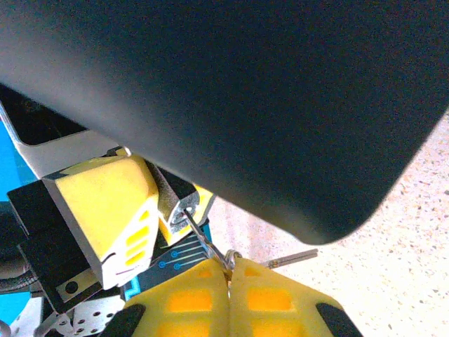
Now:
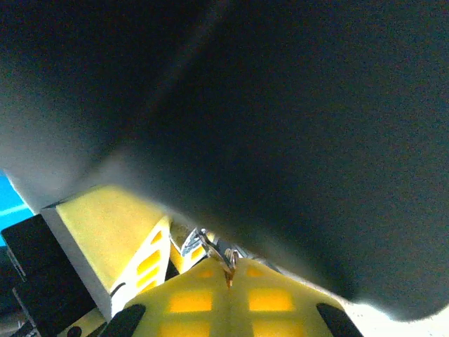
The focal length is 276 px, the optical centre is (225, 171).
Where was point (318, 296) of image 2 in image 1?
on the gripper
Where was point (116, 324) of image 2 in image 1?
on the gripper
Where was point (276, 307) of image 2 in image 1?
on the gripper
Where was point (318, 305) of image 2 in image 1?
on the gripper
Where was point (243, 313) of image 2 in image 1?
on the gripper
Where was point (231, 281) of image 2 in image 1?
on the gripper
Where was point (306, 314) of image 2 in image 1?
on the gripper
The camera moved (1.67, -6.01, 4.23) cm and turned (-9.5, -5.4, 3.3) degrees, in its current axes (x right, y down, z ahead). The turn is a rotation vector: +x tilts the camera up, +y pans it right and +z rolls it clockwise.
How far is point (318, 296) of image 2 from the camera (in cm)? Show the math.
Same point in image 1: it moves with the camera, so can't triangulate
Depth: about 6.5 cm
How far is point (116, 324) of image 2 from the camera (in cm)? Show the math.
Same point in image 1: it moves with the camera, so can't triangulate
Depth: about 5.6 cm
